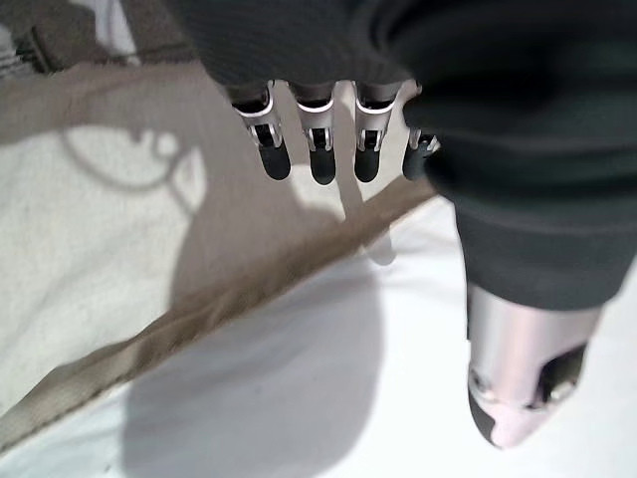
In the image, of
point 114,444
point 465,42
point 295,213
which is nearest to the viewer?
point 465,42

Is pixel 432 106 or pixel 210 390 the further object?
pixel 210 390

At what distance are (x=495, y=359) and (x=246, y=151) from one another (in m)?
0.253

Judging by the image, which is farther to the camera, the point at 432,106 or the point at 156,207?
the point at 156,207

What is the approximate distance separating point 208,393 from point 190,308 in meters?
0.058

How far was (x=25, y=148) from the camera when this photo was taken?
9.96 inches

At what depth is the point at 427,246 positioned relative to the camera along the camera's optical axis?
250mm

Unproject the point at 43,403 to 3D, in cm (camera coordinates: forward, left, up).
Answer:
(18.8, 17.2, -8.9)

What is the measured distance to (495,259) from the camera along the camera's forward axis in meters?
0.062

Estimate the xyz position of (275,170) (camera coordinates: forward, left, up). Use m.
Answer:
(0.154, 0.025, 0.043)

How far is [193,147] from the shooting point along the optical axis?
0.877 feet

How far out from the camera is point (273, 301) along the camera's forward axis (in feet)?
0.739

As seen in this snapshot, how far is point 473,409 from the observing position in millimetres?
87

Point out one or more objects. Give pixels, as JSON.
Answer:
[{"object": "cream blanket", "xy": [90, 200]}]

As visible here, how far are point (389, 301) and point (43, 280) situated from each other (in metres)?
0.246

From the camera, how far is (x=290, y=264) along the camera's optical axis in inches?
9.26

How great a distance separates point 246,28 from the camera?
6.2 centimetres

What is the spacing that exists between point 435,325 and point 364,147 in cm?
14.2
